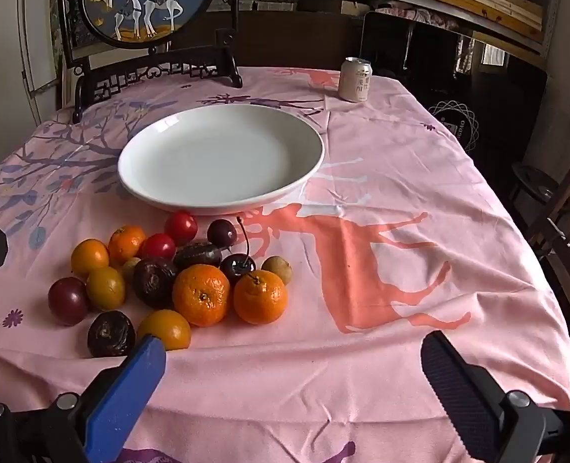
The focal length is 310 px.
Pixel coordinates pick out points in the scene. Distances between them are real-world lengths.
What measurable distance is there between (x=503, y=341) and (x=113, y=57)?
1662mm

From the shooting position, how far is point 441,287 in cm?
25.4

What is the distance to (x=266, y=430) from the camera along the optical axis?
15.8cm

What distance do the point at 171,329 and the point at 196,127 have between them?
33.7 centimetres

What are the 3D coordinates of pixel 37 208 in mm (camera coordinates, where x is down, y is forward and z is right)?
(-35, 314, -332)

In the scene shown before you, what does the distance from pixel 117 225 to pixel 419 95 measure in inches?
51.63

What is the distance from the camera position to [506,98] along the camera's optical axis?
1076 mm

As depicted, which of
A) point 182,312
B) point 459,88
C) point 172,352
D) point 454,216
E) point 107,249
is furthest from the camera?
point 459,88

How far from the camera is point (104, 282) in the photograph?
0.212 m

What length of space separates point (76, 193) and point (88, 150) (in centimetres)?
13.1

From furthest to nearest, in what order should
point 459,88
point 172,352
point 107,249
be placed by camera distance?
1. point 459,88
2. point 107,249
3. point 172,352

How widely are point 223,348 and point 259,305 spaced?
0.041 metres

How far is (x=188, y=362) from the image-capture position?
17.7cm

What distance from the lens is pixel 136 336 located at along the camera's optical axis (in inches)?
8.17

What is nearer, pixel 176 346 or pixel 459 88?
pixel 176 346

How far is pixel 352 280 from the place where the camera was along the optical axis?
0.261 metres

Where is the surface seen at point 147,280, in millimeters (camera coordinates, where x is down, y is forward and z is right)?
(37, 220, -107)

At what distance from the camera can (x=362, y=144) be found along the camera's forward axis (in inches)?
17.41

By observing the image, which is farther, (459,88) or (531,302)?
(459,88)

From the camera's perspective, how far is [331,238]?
29.7 cm

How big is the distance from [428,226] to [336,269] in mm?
127

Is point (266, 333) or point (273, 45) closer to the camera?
point (266, 333)

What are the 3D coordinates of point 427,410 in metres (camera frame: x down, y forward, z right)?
(0.121, 0.168, 0.097)
